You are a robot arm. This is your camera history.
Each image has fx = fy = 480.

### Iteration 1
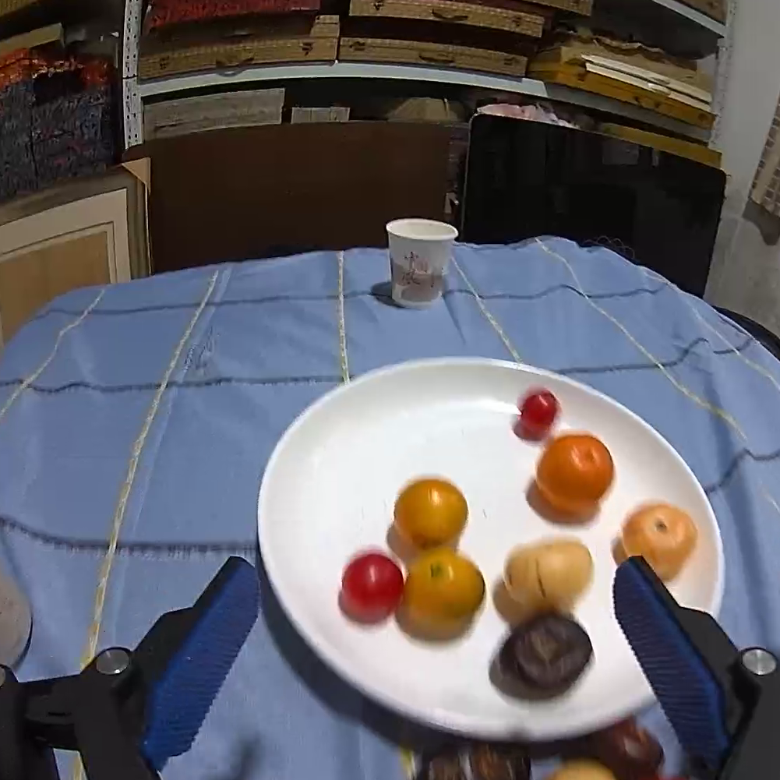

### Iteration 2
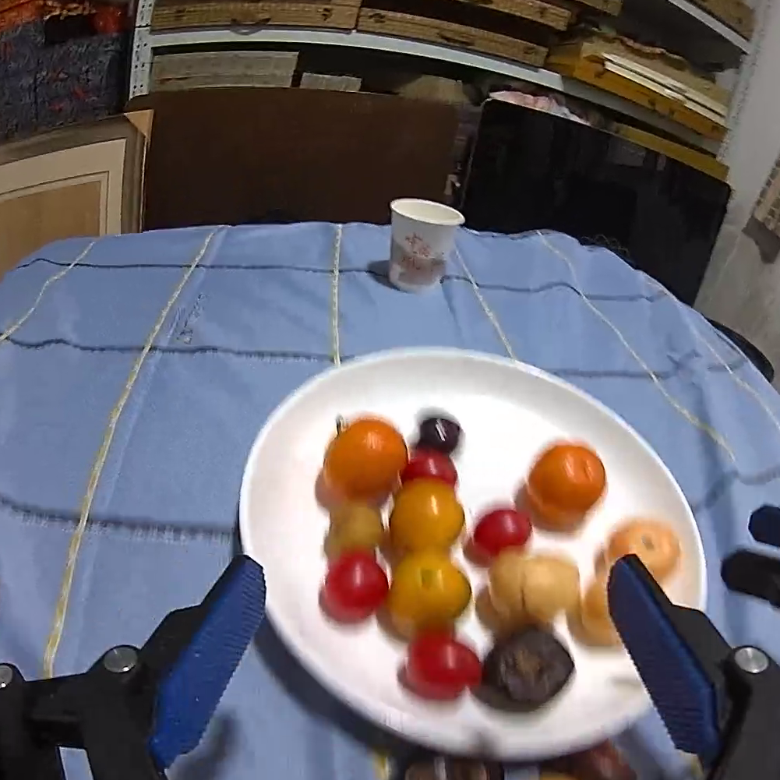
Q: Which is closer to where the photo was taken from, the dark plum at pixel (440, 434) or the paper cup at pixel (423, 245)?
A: The dark plum
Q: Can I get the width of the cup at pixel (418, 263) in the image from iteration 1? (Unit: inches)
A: 2.4 inches
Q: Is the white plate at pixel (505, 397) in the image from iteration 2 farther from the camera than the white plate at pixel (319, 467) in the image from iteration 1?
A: Yes
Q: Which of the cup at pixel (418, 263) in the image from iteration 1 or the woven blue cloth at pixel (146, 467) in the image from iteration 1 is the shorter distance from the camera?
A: The woven blue cloth
